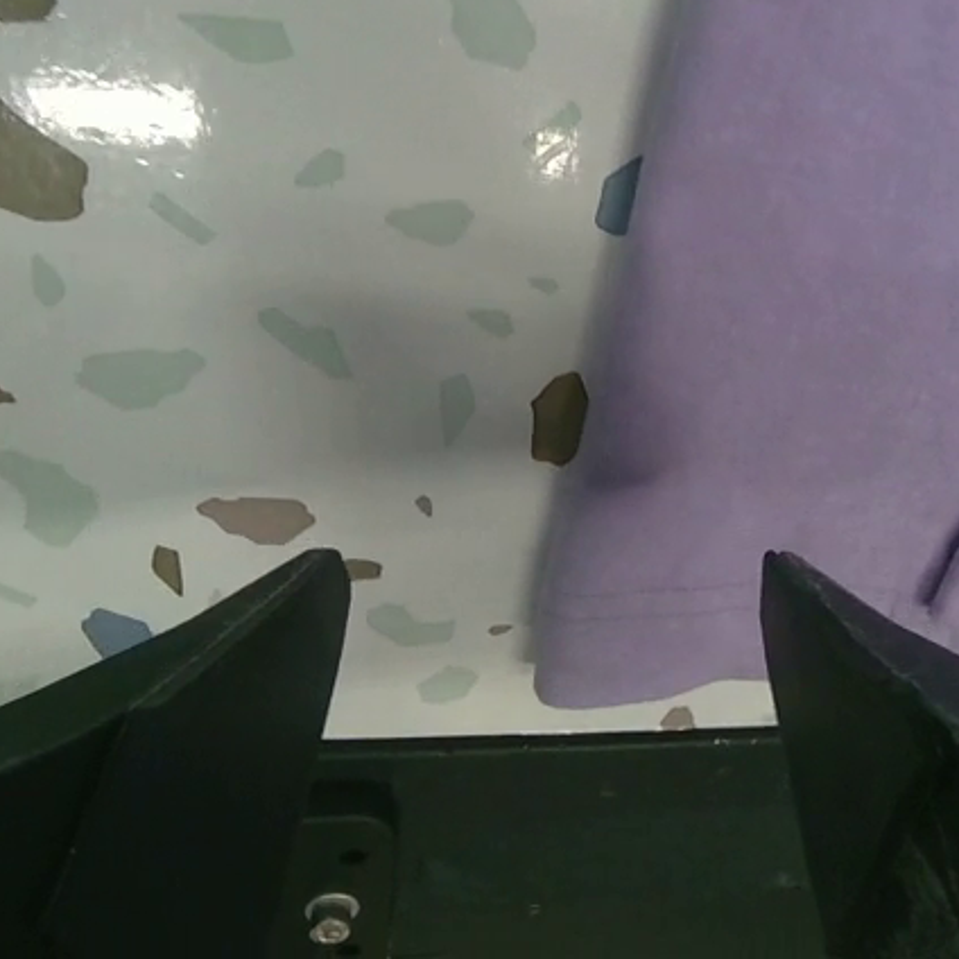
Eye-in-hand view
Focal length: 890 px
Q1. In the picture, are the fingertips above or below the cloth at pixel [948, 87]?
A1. The fingertips appear below the cloth at pixel [948, 87] in the picture.

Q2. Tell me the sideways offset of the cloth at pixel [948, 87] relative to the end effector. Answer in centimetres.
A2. Best guess: 6.8 cm to the right.

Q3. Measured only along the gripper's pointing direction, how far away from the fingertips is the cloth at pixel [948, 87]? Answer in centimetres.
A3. 6.1 cm in the pointing direction.

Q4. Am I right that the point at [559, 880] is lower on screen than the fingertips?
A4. Yes.

